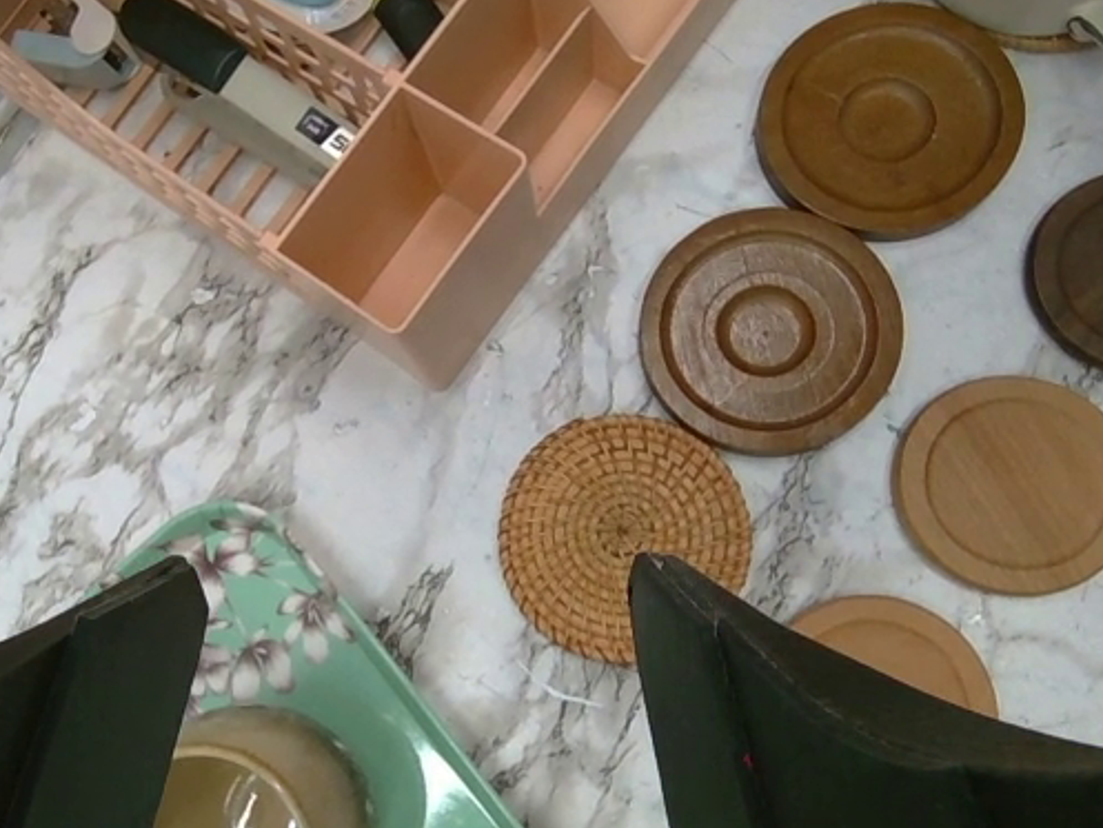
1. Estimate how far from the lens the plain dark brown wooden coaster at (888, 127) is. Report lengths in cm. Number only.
38.1
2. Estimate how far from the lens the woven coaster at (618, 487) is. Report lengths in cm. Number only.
37.8
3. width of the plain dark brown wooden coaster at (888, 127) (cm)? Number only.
10.8
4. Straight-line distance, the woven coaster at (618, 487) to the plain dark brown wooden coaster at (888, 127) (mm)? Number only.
199
